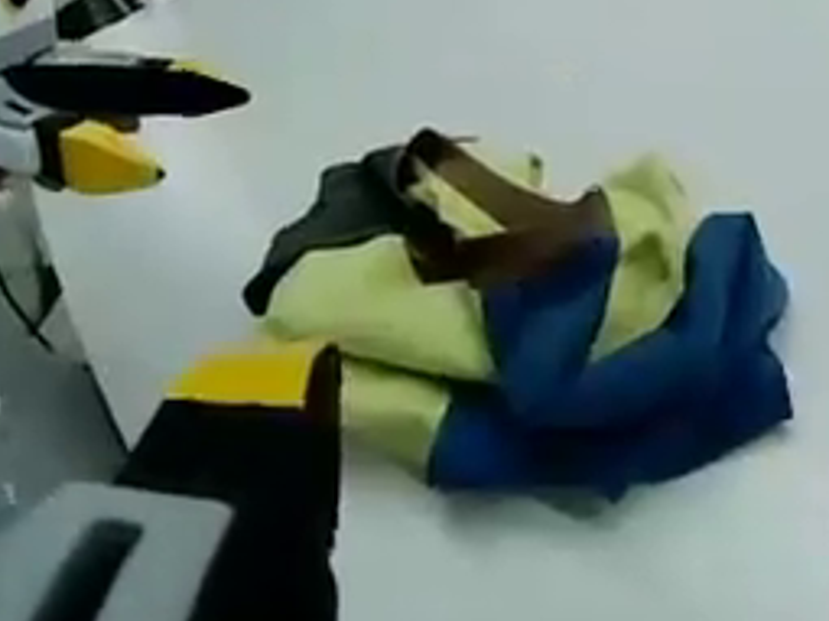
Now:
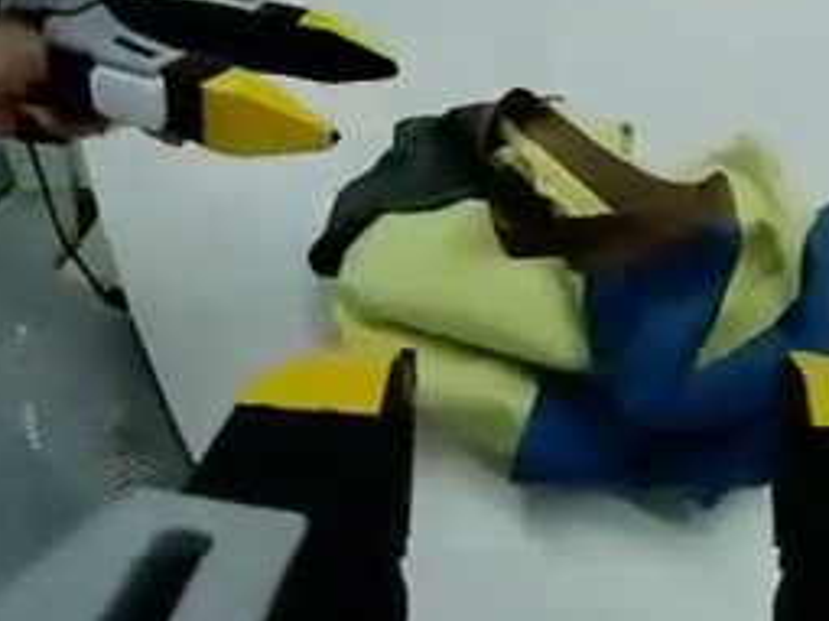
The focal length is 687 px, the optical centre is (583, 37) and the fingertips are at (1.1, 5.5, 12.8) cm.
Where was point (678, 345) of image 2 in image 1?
[562, 348]
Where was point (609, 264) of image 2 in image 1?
[500, 280]
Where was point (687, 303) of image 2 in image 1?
[569, 309]
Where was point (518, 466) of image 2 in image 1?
[433, 470]
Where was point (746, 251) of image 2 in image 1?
[626, 260]
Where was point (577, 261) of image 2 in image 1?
[474, 280]
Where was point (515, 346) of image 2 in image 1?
[427, 362]
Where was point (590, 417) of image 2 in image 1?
[497, 422]
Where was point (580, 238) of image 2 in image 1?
[473, 257]
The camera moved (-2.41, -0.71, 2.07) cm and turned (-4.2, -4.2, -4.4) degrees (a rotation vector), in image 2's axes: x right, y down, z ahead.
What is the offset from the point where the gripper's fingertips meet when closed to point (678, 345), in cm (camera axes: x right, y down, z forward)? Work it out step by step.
In image 1: (562, 348)
Lens distortion: too large to triangulate
Depth by eye: about 17.6 cm
Right of the camera: about 2.6 cm
Down from the camera: about 8.6 cm
From the fingertips = (right, down, depth) - fingertips = (2.6, 8.6, 17.6) - (1.1, 5.5, 12.8) = (1.5, 3.1, 4.8) cm
Would closing now pinch that exact spot? no
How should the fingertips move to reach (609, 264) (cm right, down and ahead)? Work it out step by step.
In image 1: (500, 280)
Lens distortion: too large to triangulate
Depth by eye: about 20.1 cm
Right of the camera: about 0.8 cm
Down from the camera: about 6.9 cm
From the fingertips = (right, down, depth) - fingertips = (0.8, 6.9, 20.1) - (1.1, 5.5, 12.8) = (-0.3, 1.4, 7.3) cm
Would closing now pinch that exact spot? no
